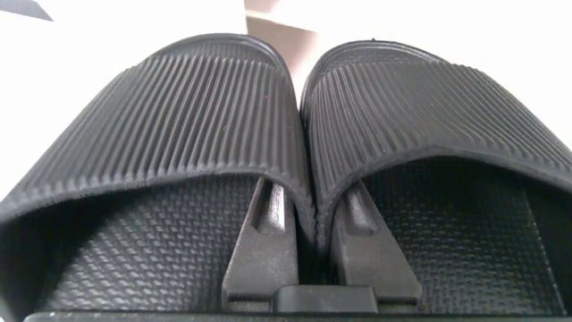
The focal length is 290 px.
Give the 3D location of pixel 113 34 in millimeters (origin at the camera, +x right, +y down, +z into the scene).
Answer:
(-233, -172, 394)

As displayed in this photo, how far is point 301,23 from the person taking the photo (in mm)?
415

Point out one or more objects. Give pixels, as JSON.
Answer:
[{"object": "black slippers", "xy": [214, 116]}]

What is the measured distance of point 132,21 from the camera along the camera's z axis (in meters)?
0.363

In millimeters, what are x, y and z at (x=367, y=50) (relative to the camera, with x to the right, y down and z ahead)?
(44, -58, 153)

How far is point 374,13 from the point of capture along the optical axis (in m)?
0.410

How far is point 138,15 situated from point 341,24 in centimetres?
26.5

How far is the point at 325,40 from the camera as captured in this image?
407mm

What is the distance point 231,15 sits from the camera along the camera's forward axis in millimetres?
326

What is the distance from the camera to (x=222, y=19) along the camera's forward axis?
1.085 ft

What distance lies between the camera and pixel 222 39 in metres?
0.144

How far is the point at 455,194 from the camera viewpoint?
104 mm
